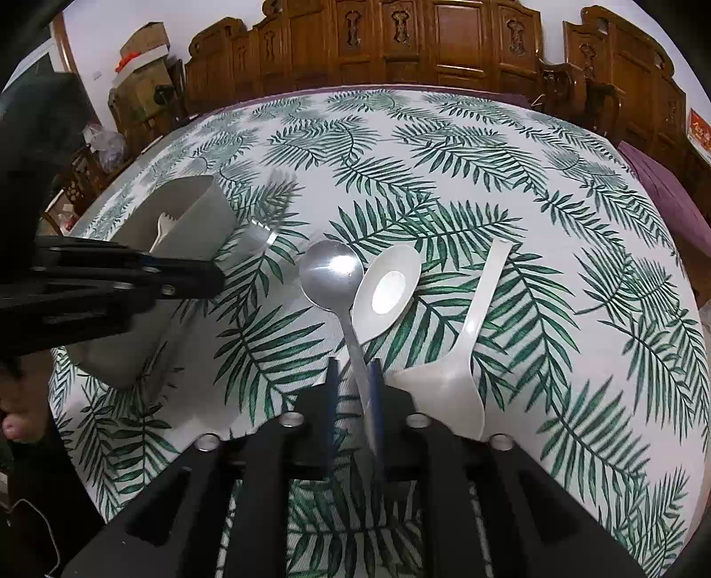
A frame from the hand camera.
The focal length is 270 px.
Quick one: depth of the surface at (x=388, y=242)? About 201 millimeters
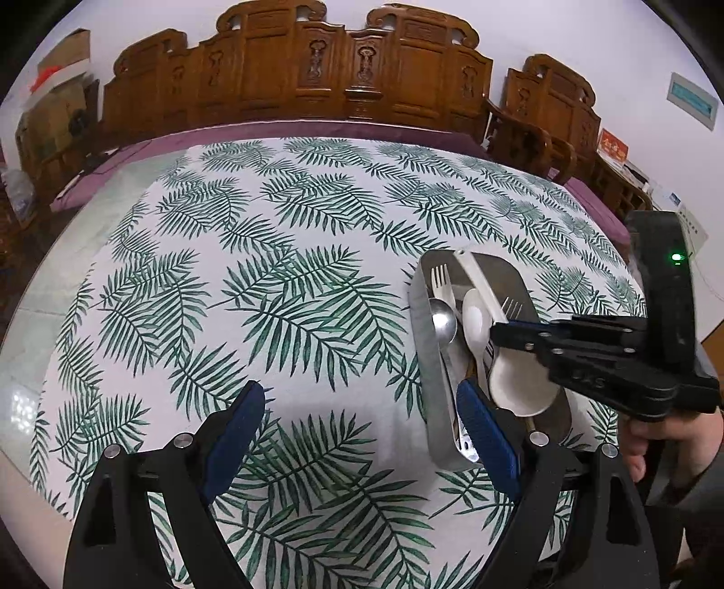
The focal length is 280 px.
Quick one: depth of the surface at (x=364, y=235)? About 362 millimeters
